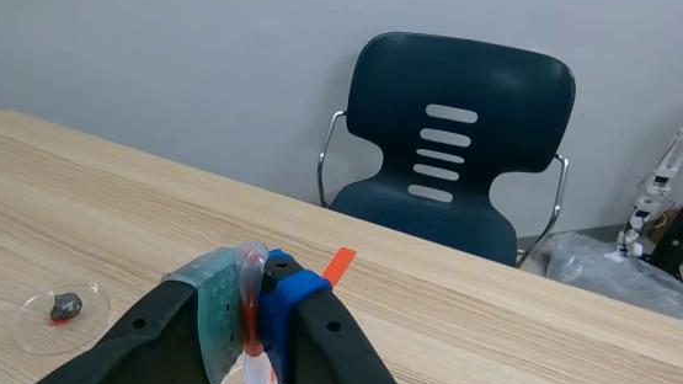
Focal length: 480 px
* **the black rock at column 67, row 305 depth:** 45.8 centimetres
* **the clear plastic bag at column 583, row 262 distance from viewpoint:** 148.8 centimetres
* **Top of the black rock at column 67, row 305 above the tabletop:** 2.1 centimetres
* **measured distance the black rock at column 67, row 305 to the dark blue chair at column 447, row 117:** 86.5 centimetres
